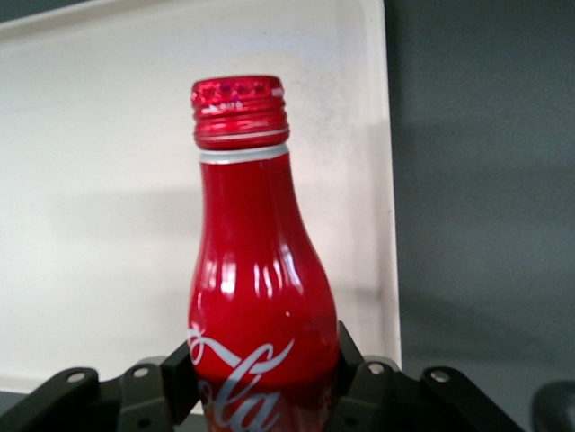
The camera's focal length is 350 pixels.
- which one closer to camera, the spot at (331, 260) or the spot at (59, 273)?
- Of the spot at (331, 260) and the spot at (59, 273), the lower depth value goes to the spot at (331, 260).
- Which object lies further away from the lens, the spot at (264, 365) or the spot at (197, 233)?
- Measured from the camera, the farther of the spot at (264, 365) and the spot at (197, 233) is the spot at (197, 233).
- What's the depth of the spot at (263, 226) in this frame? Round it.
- Looking through the camera, the spot at (263, 226) is about 4 inches away.
